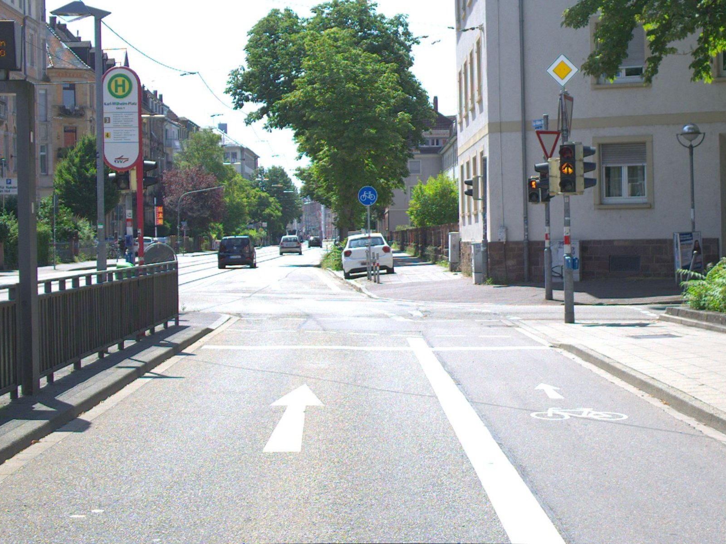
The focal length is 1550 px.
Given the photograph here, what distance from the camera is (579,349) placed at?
20.3 metres

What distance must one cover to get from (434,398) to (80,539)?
281 inches

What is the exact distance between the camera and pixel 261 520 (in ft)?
27.2

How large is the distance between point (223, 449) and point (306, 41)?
66.8 metres

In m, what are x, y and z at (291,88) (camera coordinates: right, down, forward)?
(-3.66, -9.30, 79.35)

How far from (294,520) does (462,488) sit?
58.7 inches

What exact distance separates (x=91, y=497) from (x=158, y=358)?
9042 mm

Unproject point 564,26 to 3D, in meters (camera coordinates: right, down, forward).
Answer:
(5.09, -6.17, 39.16)

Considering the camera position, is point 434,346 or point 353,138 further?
point 353,138

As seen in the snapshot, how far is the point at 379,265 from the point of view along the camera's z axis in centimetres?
4938

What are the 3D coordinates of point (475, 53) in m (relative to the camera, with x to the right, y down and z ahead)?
(3.50, -6.74, 48.20)

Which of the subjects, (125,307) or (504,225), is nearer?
(125,307)

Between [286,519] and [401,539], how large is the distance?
0.85 m

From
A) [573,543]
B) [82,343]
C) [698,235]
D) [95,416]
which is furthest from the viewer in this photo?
[698,235]

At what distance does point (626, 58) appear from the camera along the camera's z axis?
3258cm

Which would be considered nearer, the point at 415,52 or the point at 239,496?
the point at 239,496

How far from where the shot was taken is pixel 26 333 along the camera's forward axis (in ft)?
42.3

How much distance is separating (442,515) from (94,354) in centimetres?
812

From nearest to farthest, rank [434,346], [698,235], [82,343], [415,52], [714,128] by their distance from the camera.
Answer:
[82,343] < [434,346] < [698,235] < [714,128] < [415,52]

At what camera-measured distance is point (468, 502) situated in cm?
893

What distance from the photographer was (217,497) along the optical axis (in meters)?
9.15

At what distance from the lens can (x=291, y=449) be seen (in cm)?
1119

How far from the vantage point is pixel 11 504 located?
8.94 metres
